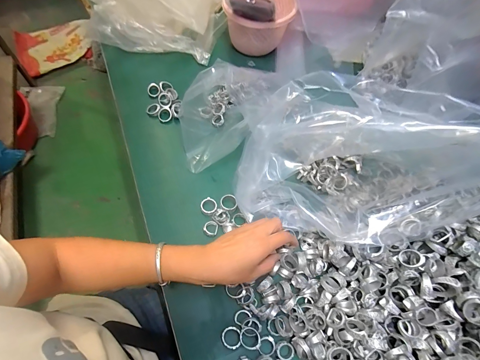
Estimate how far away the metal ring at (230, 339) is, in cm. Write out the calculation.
Opposite edges: (231, 325), (231, 350)
Real size ≈ 3.2 cm
Apparent size = 350 − 325 = 25 px
Focal length ≈ 260 px
Depth = focal length × real size ÷ apparent size = 260 × 3.2 ÷ 25 = 33.3 cm
